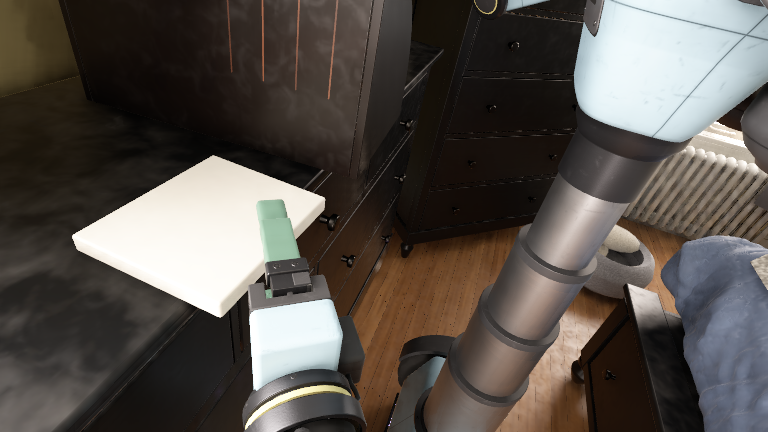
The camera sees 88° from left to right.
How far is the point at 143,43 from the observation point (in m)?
0.527

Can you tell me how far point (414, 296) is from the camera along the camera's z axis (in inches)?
68.92

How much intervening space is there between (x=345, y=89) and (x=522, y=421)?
1.353 meters

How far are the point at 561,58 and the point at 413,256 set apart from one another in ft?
3.484

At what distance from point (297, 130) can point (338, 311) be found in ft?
2.406

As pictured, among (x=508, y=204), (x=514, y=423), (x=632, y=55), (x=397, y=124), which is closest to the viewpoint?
(x=632, y=55)

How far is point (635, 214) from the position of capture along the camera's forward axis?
244.7cm

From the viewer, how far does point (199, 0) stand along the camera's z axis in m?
0.475

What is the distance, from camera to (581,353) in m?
1.503

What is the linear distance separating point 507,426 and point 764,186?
2.029 meters

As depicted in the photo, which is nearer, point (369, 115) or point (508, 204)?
point (369, 115)

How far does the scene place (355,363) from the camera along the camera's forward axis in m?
0.254

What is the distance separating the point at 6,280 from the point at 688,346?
1.327 metres

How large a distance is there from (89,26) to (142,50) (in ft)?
0.260

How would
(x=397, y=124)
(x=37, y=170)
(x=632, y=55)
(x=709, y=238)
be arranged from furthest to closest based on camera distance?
(x=709, y=238), (x=397, y=124), (x=37, y=170), (x=632, y=55)

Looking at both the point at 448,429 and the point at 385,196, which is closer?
the point at 448,429

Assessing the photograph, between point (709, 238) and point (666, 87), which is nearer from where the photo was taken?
point (666, 87)

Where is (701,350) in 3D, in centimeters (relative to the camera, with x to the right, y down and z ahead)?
(77.4, 32.8, 96.5)

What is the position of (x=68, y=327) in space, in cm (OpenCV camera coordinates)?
(-25.2, 8.9, 31.6)

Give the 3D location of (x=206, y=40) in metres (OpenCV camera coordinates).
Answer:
(-0.225, -0.222, 0.501)

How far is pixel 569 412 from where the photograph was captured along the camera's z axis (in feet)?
4.710

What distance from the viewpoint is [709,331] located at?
96.3cm

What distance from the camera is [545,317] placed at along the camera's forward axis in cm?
61.9
